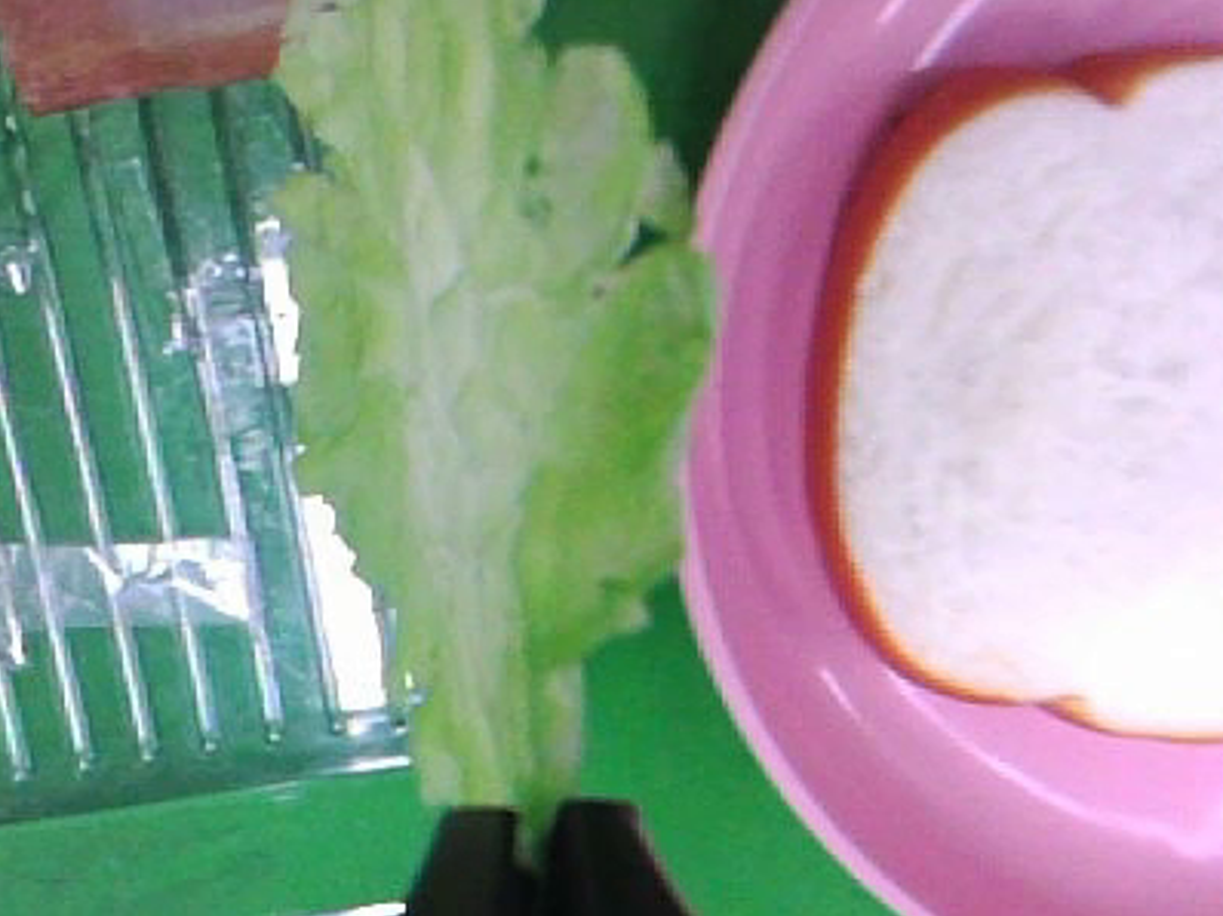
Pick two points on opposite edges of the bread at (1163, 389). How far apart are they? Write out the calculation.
Physical size ≈ 9.8 cm
Edge pixels: (1163, 56), (1163, 733)
Apparent size = 733 − 56 = 677 px
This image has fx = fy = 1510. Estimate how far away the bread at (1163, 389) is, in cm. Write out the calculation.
Distance = focal length × physical size ÷ apparent size = 1510 × 9.8 ÷ 677 = 21.9 cm
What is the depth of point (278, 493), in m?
0.247
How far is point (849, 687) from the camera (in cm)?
24.0
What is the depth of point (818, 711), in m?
0.236
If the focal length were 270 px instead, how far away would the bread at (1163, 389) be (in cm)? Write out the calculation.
Distance = focal length × physical size ÷ apparent size = 270 × 9.8 ÷ 677 = 3.9 cm
